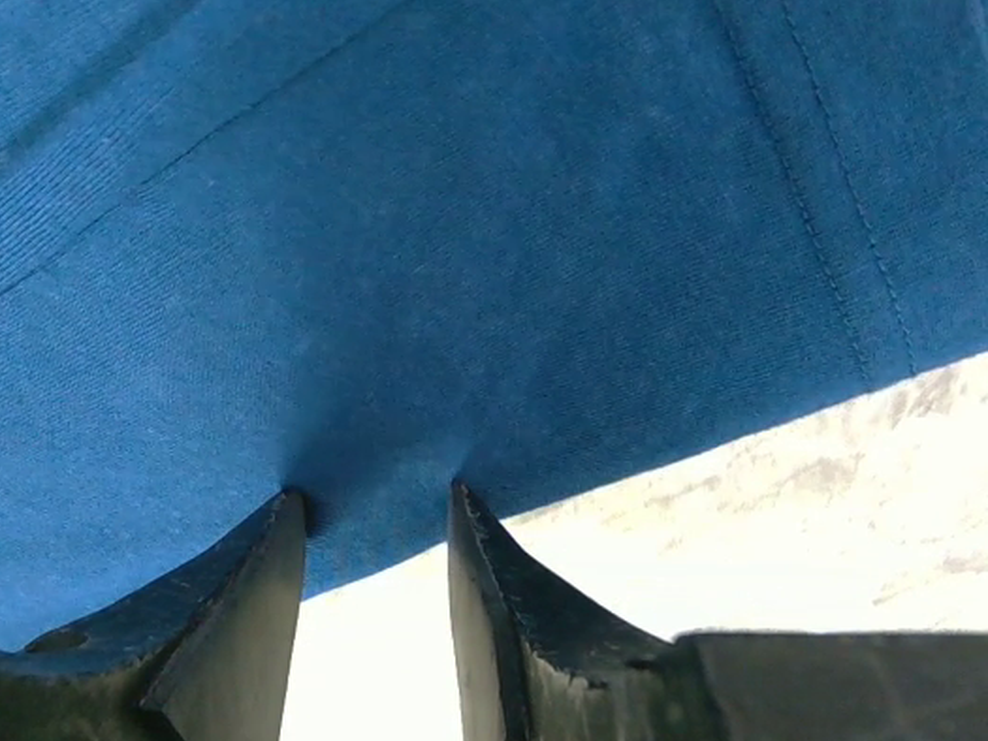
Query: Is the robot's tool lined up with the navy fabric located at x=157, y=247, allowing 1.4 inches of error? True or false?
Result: false
